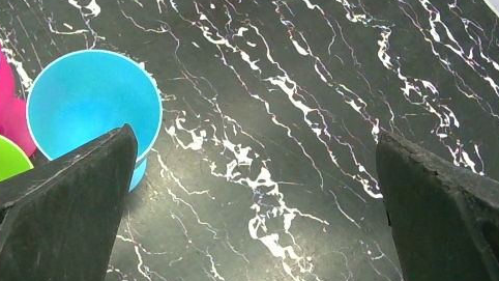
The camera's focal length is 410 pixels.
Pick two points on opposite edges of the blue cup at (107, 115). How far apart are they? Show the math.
True size ≈ 8.5 cm
Edge pixels: (33, 87), (156, 134)
Apparent size = √((156 - 33)² + (134 - 87)²) = 132 px
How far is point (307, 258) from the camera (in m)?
0.426
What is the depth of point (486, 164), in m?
0.541
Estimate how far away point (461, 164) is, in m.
0.529
